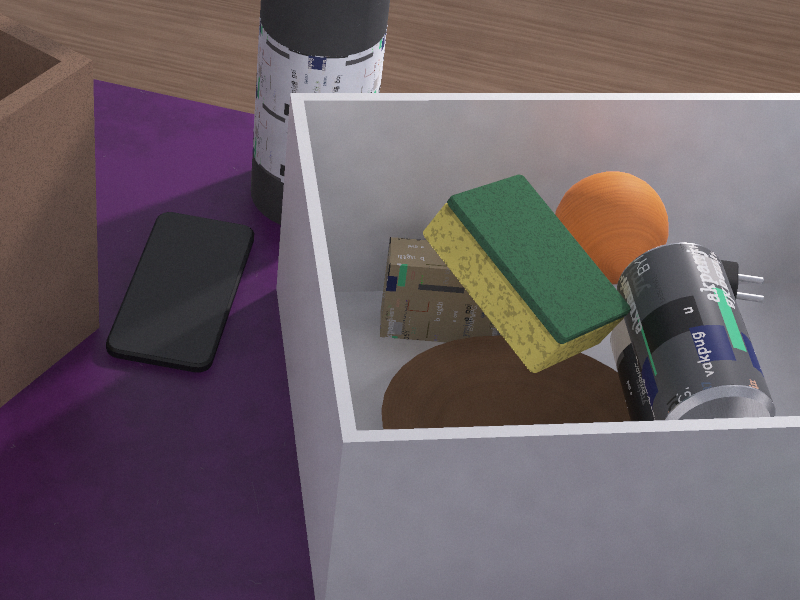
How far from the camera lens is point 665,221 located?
1087 mm

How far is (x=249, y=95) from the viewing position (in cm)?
248.2

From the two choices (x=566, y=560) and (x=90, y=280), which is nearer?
(x=566, y=560)

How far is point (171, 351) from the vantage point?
115.3 centimetres

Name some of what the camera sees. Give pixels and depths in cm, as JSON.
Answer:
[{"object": "can", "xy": [691, 337], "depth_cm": 97.9}, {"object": "phone", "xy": [181, 292], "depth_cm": 119.6}]

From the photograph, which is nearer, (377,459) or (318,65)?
(377,459)

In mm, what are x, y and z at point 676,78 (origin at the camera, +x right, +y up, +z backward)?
(418, 335, -2620)

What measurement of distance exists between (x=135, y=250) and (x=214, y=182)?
97 millimetres

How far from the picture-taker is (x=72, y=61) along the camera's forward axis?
102.3 centimetres

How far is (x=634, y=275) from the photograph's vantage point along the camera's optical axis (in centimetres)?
103.0

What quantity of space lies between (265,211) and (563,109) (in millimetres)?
255

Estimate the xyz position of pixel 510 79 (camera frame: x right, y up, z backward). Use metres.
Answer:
(0.164, 0.327, -2.575)

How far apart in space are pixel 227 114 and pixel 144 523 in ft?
1.367

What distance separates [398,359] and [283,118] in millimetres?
187

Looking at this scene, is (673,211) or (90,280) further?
(673,211)

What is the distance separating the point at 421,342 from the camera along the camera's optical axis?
1.191 metres

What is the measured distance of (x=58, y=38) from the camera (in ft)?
8.322

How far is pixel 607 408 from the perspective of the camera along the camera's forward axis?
113.6 centimetres
